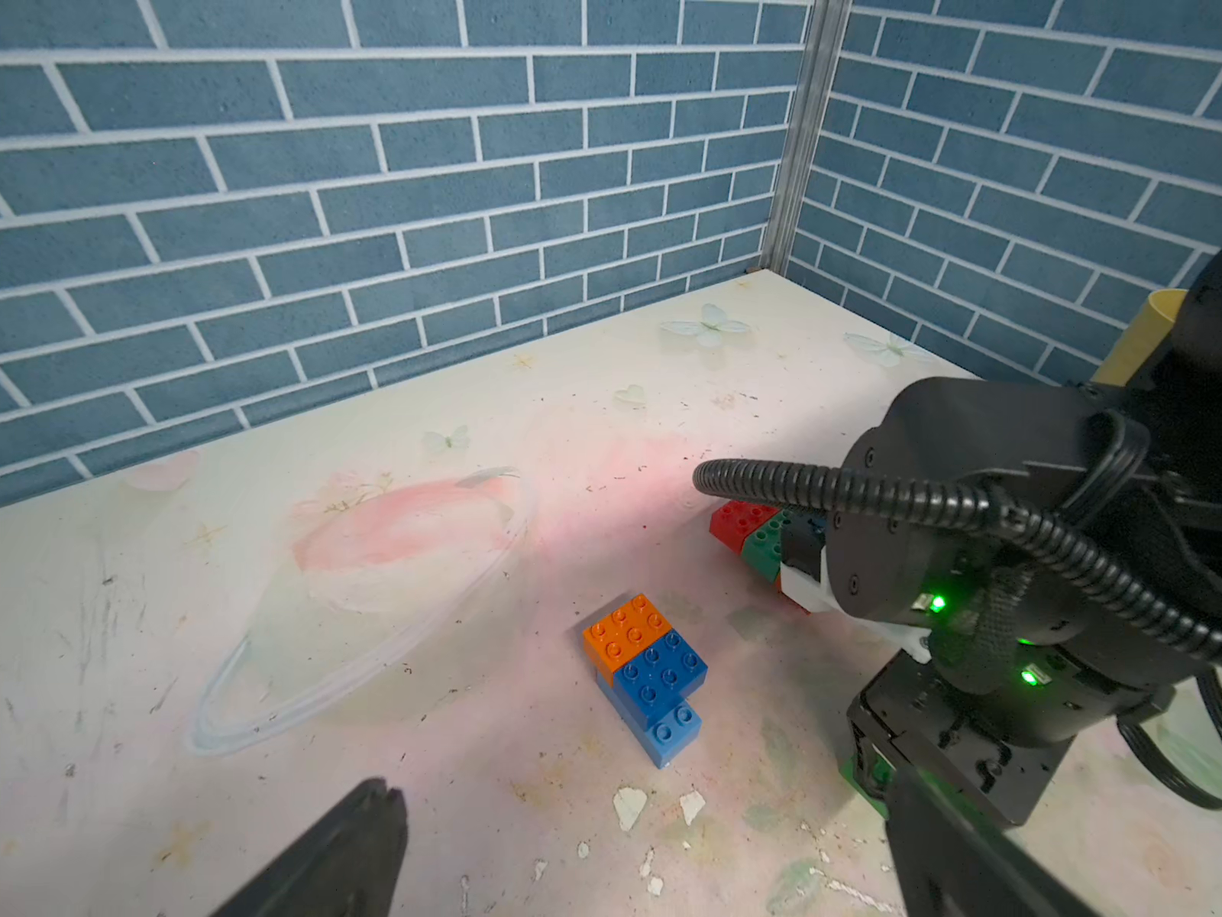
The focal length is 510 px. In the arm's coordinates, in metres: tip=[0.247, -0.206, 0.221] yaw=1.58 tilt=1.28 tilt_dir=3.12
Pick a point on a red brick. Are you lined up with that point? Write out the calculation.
Red brick: at (738, 520)
Where the gripper would land if lowered straight down: below the image
Gap right in the image ≈ 0.085 m
Gap up in the image ≈ 0.228 m
Image right, in the arm's axes = (cos(yaw), sin(yaw)) = (cos(1.58), sin(1.58)) = (-0.009, 1.000)
Image up, in the arm's axes = (-sin(yaw), cos(yaw)) = (-1.000, -0.009)
Move = gap right × image right + gap up × image up = 0.085 × (-0.009, 1.000) + 0.228 × (-1.000, -0.009) = (-0.229, 0.083) m
New position = tip + move = (0.247, -0.206) + (-0.229, 0.083) = (0.018, -0.123) m
Length of the move = √((-0.229)² + 0.083²) = 0.244 m
Lined up (within 0.02 m)? 0.244 ≥ 0.02, so no
